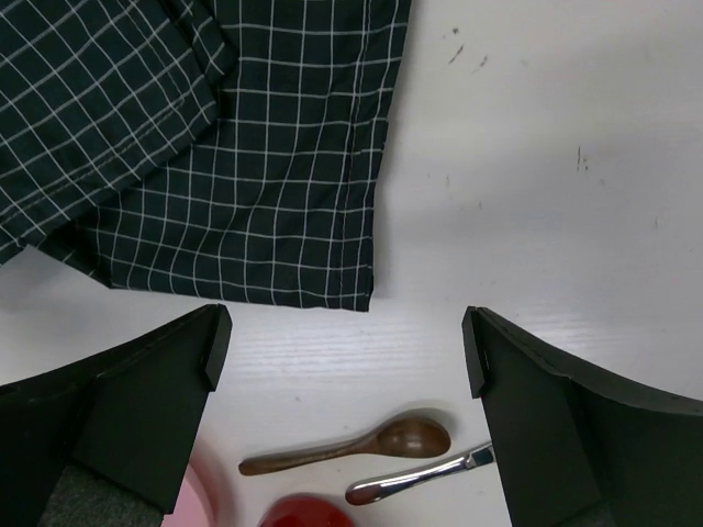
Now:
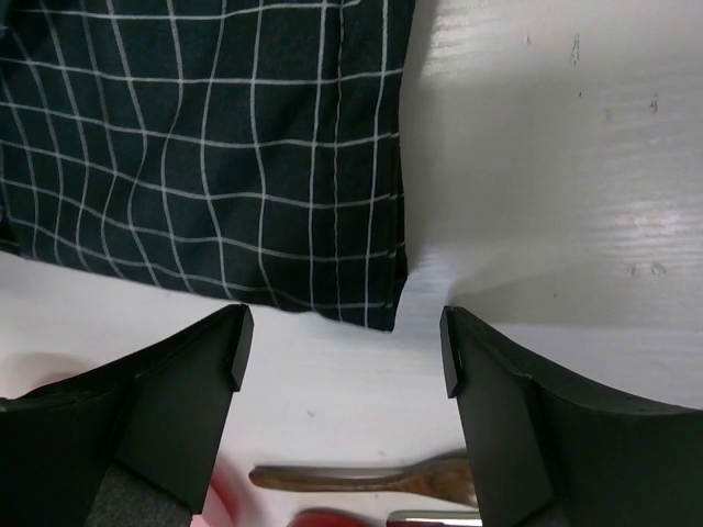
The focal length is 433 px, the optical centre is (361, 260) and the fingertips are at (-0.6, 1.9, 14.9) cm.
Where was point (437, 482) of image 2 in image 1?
[385, 440]
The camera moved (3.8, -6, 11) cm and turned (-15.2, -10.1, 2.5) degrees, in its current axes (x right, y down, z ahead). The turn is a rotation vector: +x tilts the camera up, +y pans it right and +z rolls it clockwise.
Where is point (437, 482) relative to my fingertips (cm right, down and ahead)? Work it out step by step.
Match in image 1: (385, 440)
Lens distortion: small
Without the rotation = (385, 440) rotated by (15.2, 10.1, -2.5) degrees = (464, 316)
Parallax in y = 316 - 482 = -166 px
Pixels from centre = 316 - 260 = 56 px
Depth = (focal length · move down - pixels from centre · move ahead) / parallax = (433 · (-6) - 56 · 11) / (-166) = (-2598 - 616) / (-166) = -3214 / (-166) = 19.4 cm
Right of the camera ≈ 3.5 cm
Down from the camera ≈ 10.1 cm
Offset = (right, down, depth) - fingertips = (3.5, 10.1, 19.4) - (-0.6, 1.9, 14.9) = (4.1, 8.2, 4.5) cm
Between the fingers? no
